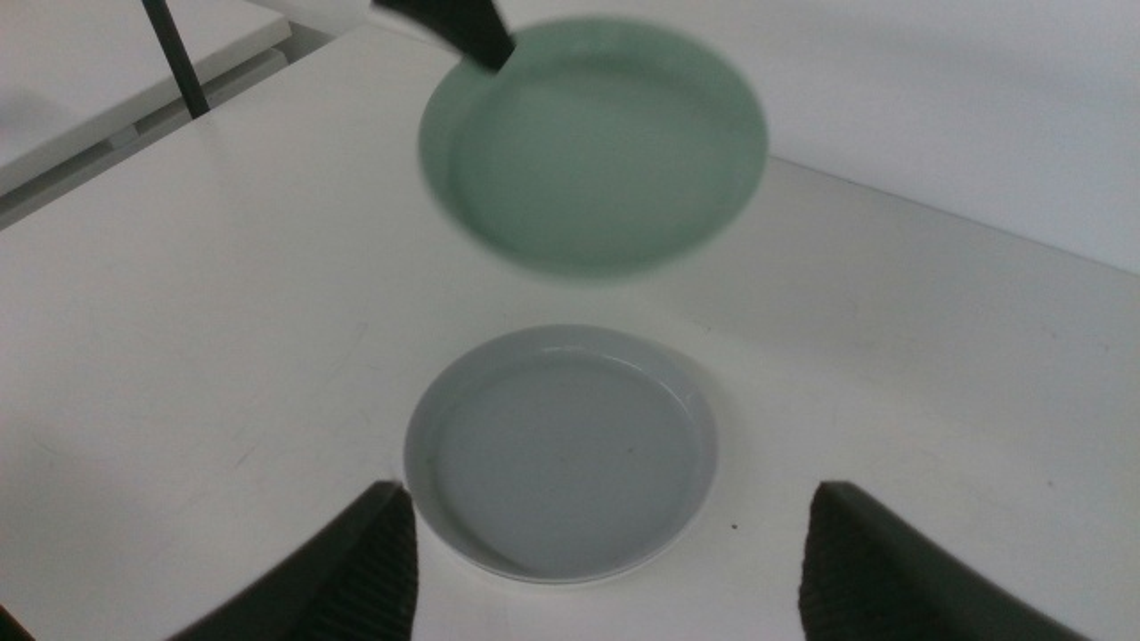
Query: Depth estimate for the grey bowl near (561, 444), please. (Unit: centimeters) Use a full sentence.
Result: The distance between the lens and the grey bowl near (561, 444) is 49.1 cm.
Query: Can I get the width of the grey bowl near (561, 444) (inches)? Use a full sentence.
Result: Width-wise, the grey bowl near (561, 444) comes in at 7.3 in.
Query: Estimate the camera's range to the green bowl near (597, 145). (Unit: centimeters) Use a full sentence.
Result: The green bowl near (597, 145) lies at roughly 42.8 cm from the camera.
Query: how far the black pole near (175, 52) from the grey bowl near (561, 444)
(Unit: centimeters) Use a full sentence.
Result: The segment joining the black pole near (175, 52) and the grey bowl near (561, 444) has a length of 53.1 cm.
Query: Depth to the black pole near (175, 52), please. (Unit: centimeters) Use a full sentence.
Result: Seen from the camera, the black pole near (175, 52) lies at a depth of 73.2 cm.
